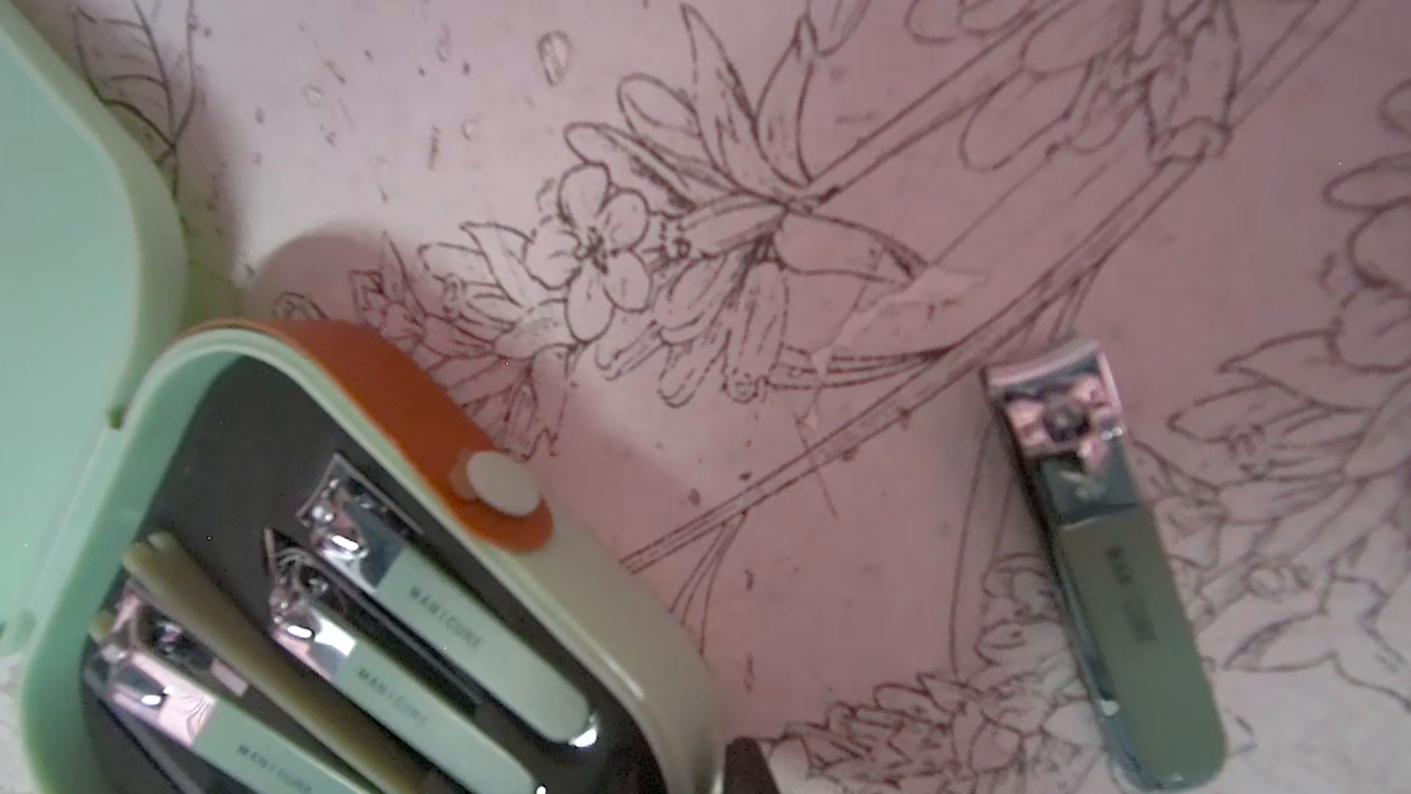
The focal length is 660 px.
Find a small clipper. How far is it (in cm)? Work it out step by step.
Pixel: (1053, 397)
Edge pixels: (1040, 357), (1183, 788)
Apparent size = √((1183 - 1040)² + (788 - 357)²) = 454 px
Actual size ≈ 5.4 cm
Depth = focal length · actual size / apparent size = 660 · 5.4 / 454 = 7.9 cm
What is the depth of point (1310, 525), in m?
0.080
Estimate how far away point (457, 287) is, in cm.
10.7
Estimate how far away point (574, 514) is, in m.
0.106
